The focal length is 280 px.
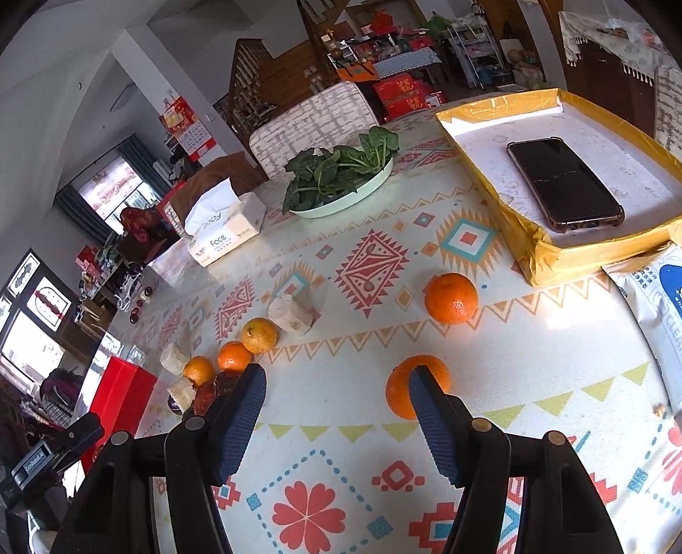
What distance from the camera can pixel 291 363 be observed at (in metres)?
0.224

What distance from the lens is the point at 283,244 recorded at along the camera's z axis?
37.5cm

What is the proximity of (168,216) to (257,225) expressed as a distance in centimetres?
87.8

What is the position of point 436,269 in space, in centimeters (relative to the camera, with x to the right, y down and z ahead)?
(7.7, -0.7, 21.5)

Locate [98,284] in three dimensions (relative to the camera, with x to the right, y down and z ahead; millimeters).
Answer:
(-3887, 37, 3154)

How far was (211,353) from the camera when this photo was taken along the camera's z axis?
11.50 inches

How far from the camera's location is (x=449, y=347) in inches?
6.51

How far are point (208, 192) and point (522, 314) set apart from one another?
48.6 cm

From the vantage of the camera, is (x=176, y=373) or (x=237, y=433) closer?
(x=237, y=433)

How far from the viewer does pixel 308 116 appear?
78.1 centimetres

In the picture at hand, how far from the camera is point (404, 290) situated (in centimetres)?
21.7

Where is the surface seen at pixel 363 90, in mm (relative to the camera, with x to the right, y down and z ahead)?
(210, -1704, 2097)

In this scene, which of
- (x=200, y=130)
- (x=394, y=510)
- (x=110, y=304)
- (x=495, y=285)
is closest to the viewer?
(x=394, y=510)

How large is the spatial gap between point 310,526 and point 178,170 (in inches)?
132.53

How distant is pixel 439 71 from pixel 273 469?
3.843 meters

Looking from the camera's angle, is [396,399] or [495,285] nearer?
[396,399]

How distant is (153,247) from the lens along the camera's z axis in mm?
3205

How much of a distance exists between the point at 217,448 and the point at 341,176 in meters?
0.319

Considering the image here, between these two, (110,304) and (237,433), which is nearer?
(237,433)

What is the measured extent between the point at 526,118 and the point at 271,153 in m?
0.777

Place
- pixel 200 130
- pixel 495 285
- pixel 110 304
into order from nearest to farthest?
pixel 495 285 → pixel 200 130 → pixel 110 304

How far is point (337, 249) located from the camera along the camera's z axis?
0.302 m

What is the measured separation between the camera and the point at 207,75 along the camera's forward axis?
3.666 m
